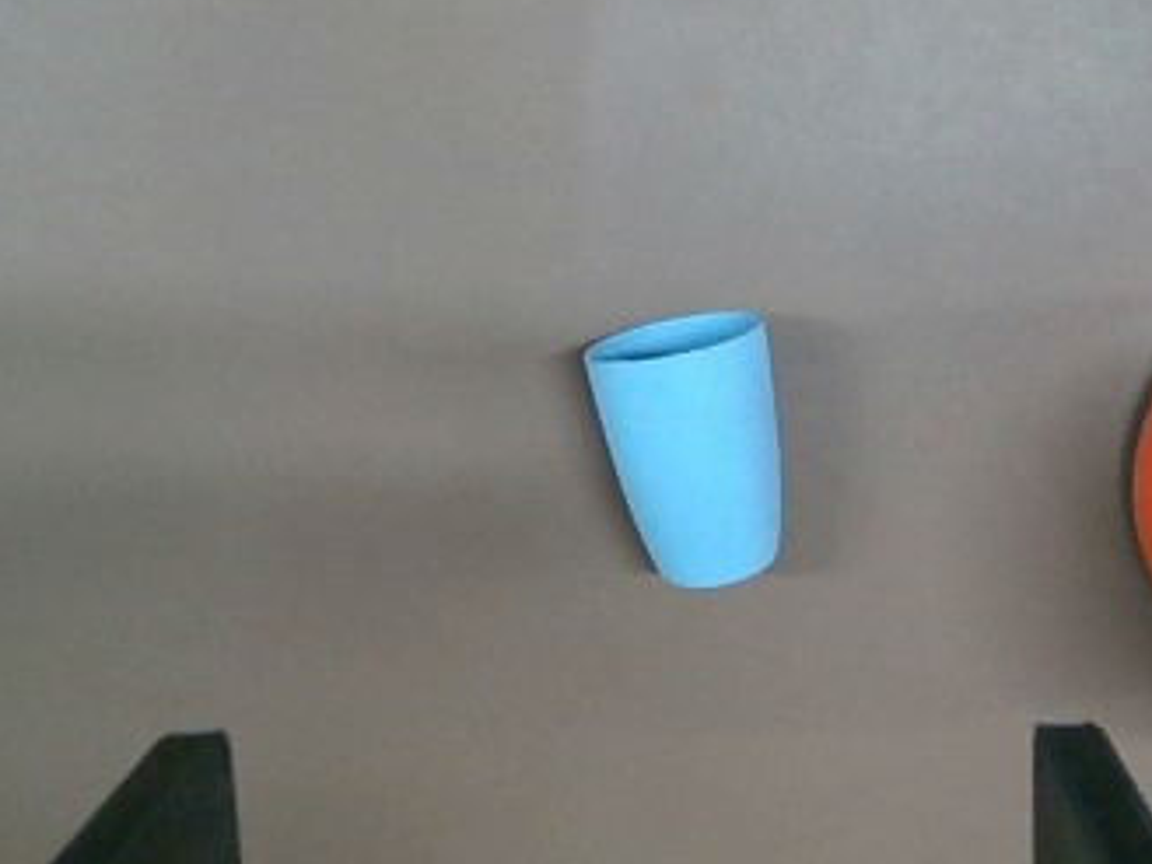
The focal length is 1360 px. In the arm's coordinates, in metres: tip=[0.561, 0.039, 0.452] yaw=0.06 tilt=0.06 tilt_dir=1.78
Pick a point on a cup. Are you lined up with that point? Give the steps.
Cup: at (684, 383)
Going straight down, the gripper lands at: (699, 347)
Offset right in the image: about -0.006 m
Offset up in the image: about -0.015 m
Image right, in the arm's axes = (cos(yaw), sin(yaw)) = (cos(0.06), sin(0.06)) = (0.998, 0.060)
Image up, in the arm's axes = (-sin(yaw), cos(yaw)) = (-0.060, 0.998)
Move = offset right * image right + offset up * image up = -0.006 * (0.998, 0.060) + (-0.015) * (-0.060, 0.998) = (-0.005, -0.015) m
Goal = tip + move = (0.561, 0.039) + (-0.005, -0.015) = (0.556, 0.024) m
Distance to move = sqrt((-0.005)^2 + (-0.015)^2) = 0.016 m
Lined up (within 0.02 m)? 0.016 < 0.02, so yes
